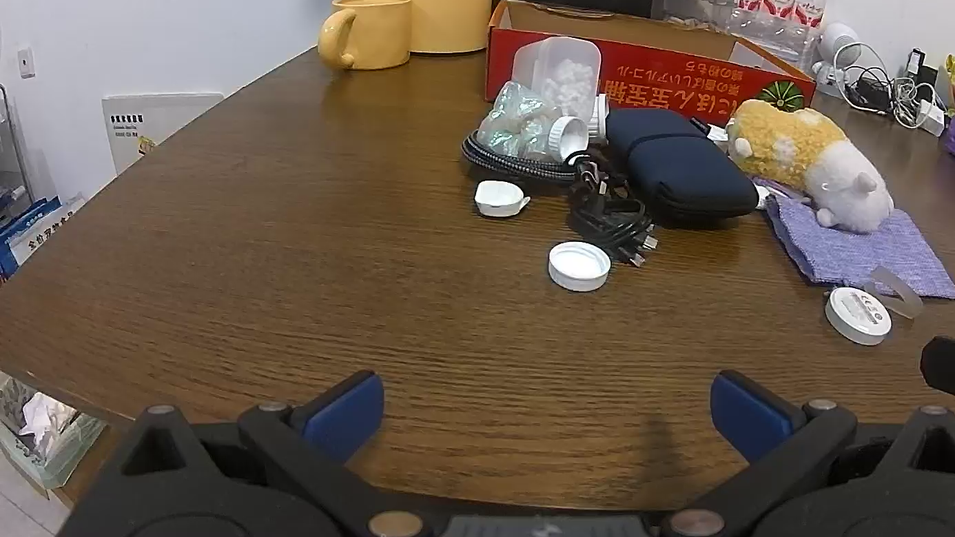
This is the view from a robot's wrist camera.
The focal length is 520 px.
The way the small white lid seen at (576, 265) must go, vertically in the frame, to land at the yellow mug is up.
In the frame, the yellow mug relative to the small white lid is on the left.
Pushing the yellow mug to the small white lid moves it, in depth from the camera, closer
